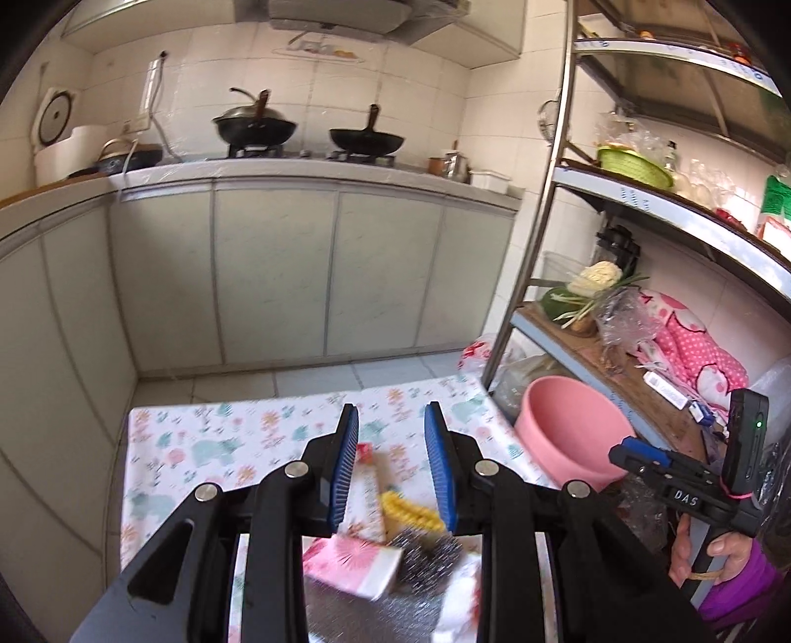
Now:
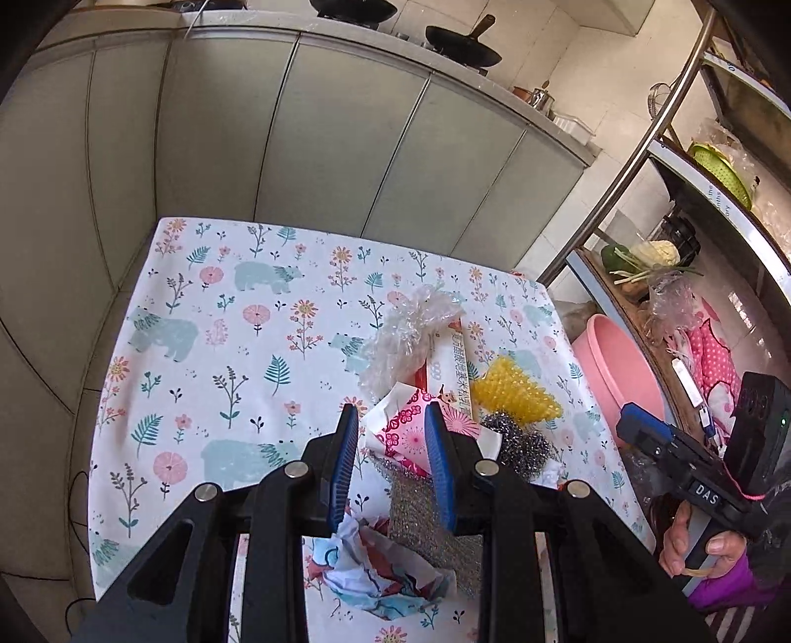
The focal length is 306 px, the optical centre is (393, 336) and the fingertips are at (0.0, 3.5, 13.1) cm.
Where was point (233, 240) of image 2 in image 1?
[186, 423]
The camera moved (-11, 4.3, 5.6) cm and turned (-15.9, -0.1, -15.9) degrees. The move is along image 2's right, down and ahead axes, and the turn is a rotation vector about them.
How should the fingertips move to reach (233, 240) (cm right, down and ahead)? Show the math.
Same point in image 1: (186, 423)
Lens distortion: too large to triangulate
Depth by eye ≈ 25.7 cm
Right of the camera ≈ -15.5 cm
Down from the camera ≈ -9.4 cm
From the fingertips = (right, down, depth) − fingertips = (-15.5, -9.4, 25.7) − (0.0, 3.5, 13.1) = (-15.5, -12.9, 12.6) cm
Between the fingers? no
